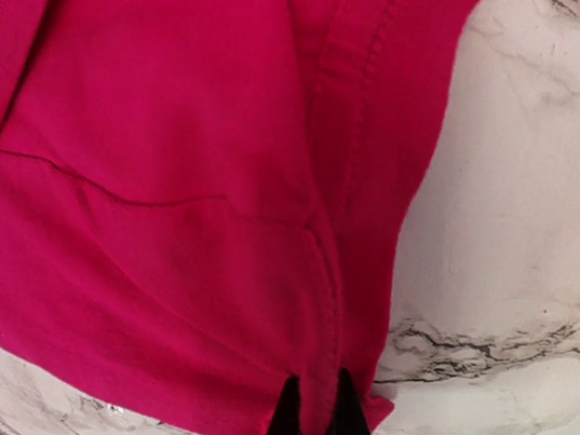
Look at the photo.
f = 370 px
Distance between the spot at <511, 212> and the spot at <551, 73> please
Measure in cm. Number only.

3.6

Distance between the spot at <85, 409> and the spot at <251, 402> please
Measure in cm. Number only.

8.7

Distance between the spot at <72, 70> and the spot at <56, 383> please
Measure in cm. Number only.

12.9

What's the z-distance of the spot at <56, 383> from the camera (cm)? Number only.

12.9

